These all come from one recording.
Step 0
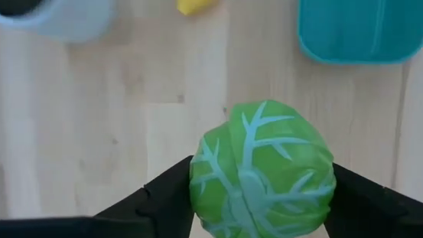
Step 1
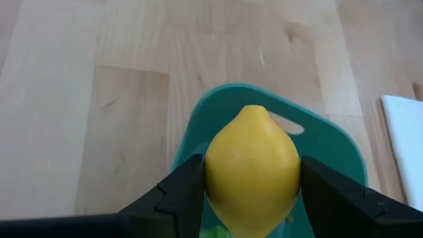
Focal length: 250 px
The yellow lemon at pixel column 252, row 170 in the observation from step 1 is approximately 0.04 meters in width.
